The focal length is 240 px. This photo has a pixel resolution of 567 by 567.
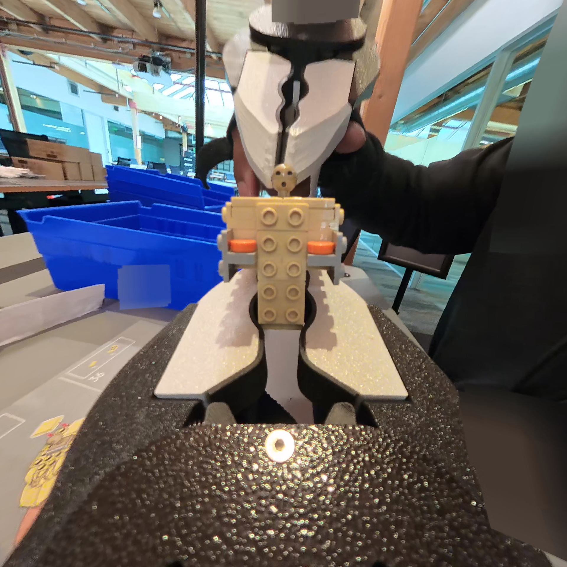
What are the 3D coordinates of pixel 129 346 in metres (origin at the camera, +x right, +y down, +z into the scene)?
(-0.157, 0.064, 0.242)

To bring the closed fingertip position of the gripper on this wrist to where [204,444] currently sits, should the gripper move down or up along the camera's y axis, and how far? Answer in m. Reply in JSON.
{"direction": "down", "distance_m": 0.044}

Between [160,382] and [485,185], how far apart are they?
0.402m

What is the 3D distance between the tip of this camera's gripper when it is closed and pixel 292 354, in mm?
158

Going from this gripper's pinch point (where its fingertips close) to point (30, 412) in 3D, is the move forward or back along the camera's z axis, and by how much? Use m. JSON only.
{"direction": "forward", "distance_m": 0.024}

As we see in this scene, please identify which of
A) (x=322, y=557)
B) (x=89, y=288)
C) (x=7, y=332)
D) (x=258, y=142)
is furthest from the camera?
(x=89, y=288)

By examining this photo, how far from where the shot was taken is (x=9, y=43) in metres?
4.552

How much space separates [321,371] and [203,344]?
0.125 ft

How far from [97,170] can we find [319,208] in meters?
3.134

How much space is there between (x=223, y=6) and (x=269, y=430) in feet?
19.148

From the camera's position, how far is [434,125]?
162.15 inches

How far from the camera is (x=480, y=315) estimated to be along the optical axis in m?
0.283

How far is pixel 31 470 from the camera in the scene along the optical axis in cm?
13.7

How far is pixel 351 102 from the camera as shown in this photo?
0.120 m

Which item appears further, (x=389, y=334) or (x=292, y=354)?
(x=292, y=354)

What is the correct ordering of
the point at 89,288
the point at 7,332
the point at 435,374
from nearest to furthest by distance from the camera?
the point at 435,374
the point at 7,332
the point at 89,288

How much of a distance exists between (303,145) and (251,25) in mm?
101

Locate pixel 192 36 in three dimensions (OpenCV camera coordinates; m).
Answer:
(-1.769, -4.786, 4.603)

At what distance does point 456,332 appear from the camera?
0.315m

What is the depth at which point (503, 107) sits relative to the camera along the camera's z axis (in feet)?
11.334

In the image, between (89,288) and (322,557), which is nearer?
(322,557)

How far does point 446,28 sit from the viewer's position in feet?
10.072

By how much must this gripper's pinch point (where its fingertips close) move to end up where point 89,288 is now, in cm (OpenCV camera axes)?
(-22.1, 1.7, 12.9)

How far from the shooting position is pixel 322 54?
142 mm

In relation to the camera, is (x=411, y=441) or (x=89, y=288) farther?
(x=89, y=288)

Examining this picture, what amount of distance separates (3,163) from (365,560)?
3352mm

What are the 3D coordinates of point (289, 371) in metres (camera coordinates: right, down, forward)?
(0.007, 0.091, 0.246)
